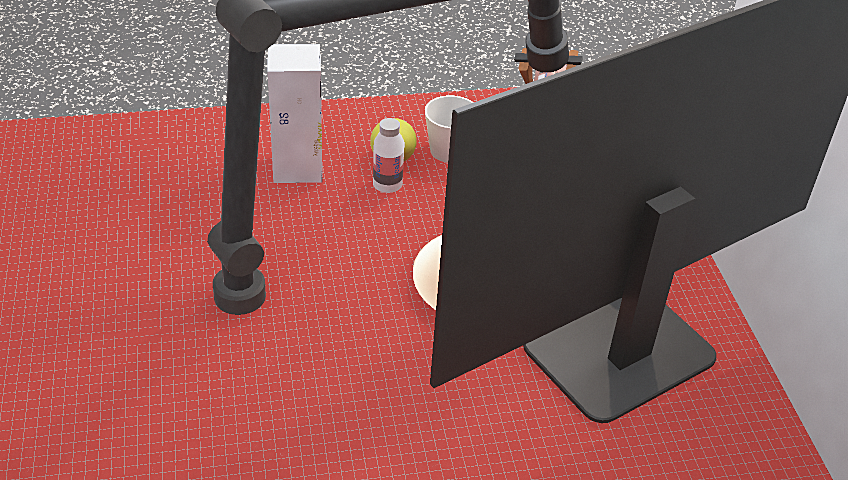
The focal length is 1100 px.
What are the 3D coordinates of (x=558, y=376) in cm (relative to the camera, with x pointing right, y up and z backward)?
(17.3, -17.6, -142.3)

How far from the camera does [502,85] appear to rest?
11.134 feet

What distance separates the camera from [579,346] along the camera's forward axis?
4.800 ft

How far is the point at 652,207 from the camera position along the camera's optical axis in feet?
4.140

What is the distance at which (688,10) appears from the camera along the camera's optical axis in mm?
3785

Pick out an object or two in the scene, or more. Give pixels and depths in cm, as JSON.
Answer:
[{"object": "monitor", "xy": [629, 196], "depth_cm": 124.5}, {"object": "box", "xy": [295, 113], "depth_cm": 161.0}]

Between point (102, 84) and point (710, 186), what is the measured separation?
2.385 meters

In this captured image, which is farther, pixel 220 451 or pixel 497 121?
pixel 220 451

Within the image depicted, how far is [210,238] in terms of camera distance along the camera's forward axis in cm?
144.2

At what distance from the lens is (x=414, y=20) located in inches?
143.61

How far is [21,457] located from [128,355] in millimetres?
189

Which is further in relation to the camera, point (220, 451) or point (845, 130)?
point (845, 130)

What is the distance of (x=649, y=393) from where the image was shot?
1409 millimetres

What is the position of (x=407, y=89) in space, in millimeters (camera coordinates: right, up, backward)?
(-50, 457, -3352)

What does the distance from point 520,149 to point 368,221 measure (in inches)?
23.33

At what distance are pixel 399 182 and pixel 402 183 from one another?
0.020 metres

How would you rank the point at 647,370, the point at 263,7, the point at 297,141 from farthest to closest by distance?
1. the point at 297,141
2. the point at 647,370
3. the point at 263,7

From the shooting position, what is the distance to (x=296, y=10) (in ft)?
4.094
